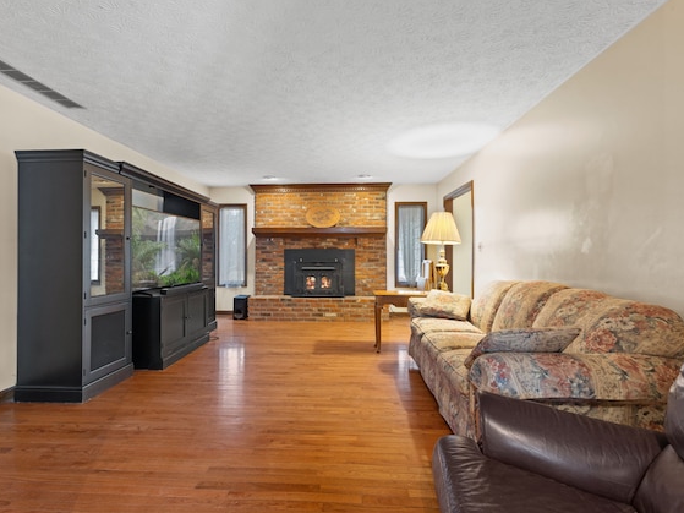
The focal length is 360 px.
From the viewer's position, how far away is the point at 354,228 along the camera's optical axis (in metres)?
6.37

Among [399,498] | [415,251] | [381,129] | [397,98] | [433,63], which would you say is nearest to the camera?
[399,498]

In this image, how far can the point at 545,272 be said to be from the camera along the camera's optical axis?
3078 millimetres

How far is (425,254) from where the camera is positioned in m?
6.63

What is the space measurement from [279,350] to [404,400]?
1869 millimetres

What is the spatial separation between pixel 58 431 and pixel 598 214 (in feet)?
12.3

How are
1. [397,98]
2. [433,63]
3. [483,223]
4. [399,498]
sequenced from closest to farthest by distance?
1. [399,498]
2. [433,63]
3. [397,98]
4. [483,223]

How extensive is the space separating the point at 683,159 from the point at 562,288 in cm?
105

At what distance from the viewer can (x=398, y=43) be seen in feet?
7.28

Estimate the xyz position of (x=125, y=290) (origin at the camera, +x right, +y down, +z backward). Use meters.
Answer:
(-2.01, 0.32, -3.25)

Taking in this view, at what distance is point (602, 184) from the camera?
7.88ft

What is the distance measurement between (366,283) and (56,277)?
4.72m

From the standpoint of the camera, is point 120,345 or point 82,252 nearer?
point 82,252

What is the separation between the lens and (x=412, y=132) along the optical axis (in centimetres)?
382

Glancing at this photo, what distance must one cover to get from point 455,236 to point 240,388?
9.43 feet

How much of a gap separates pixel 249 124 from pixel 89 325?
2.27 metres

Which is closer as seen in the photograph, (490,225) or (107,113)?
(107,113)

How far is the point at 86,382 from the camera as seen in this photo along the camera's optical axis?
2.71 metres

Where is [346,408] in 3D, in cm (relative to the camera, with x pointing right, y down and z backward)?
(3, 111, -266)

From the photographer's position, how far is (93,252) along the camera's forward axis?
9.28 ft

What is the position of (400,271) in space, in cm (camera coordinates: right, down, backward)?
(106, 27, -669)

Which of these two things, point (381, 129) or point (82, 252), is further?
point (381, 129)

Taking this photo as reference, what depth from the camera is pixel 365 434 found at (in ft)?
7.51
